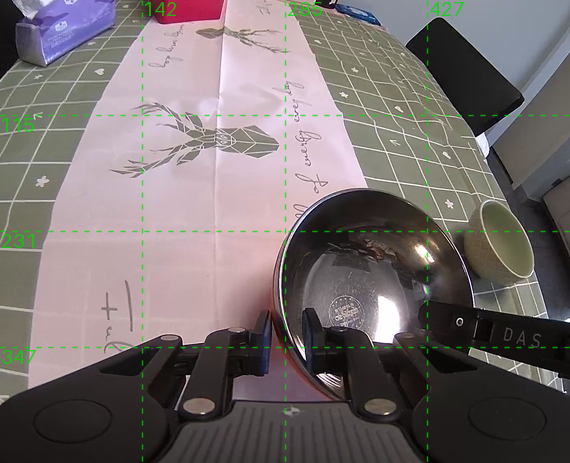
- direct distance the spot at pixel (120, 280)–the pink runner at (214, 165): 13.3 centimetres.
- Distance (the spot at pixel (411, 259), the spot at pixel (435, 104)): 44.0 centimetres.
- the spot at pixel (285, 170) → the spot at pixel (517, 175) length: 260.8 centimetres.
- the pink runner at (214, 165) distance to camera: 27.4 centimetres.
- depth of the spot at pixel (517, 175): 200.2 centimetres.
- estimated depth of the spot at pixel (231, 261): 23.0 centimetres.
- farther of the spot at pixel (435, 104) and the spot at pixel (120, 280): The spot at pixel (435, 104).
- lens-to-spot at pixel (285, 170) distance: 29.4 centimetres.
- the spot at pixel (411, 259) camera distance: 20.4 centimetres.
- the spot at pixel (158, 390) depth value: 6.7 centimetres.
